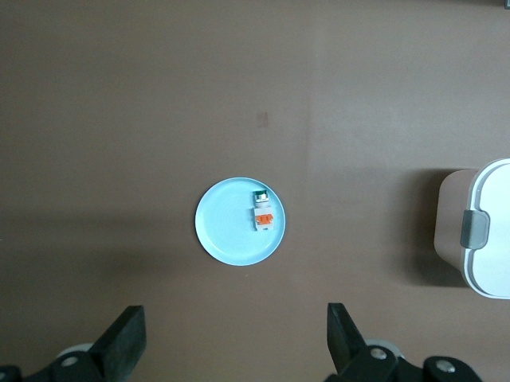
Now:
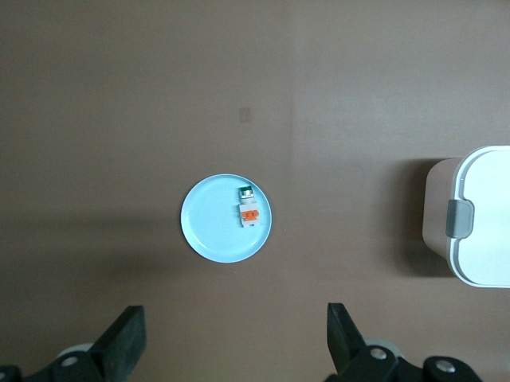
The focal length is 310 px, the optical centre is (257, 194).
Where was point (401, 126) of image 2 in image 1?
[416, 135]
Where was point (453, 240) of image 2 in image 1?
[467, 251]
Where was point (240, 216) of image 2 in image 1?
[254, 220]
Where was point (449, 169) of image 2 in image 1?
[465, 179]
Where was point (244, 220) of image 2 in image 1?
[258, 224]
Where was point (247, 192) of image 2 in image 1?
[262, 196]
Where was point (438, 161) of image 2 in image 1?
[452, 171]
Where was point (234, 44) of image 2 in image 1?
[254, 49]
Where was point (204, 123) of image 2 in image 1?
[222, 127]
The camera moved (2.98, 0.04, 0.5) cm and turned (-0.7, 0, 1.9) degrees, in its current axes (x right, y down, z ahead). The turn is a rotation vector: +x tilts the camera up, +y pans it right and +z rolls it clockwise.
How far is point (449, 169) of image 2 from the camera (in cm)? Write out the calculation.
Match in image 1: (465, 179)
Lens distortion: small
With the camera's turn undone = (465, 179) rotated by (0.7, 0, -1.9) degrees = (464, 168)
Disparity in x = 464 - 449 = 15 px
Pixels from centre = 464 - 257 = 207 px
Depth = (focal length * move right - pixels from centre * move ahead) / disparity = (310 * 2.98 - 207 * 0.5) / 15 = (923.8 - 103.5) / 15 = 820.3 / 15 = 54.7 cm
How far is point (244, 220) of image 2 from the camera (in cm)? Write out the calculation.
Match in image 1: (258, 224)
Lens distortion: small
With the camera's turn undone = (258, 224) rotated by (0.7, 0, -1.9) degrees = (259, 220)
Disparity in x = 259 - 244 = 15 px
Pixels from centre = 259 - 257 = 2 px
Depth = (focal length * move right - pixels from centre * move ahead) / disparity = (310 * 2.98 - 2 * 0.5) / 15 = (923.8 - 1) / 15 = 922.8 / 15 = 61.5 cm
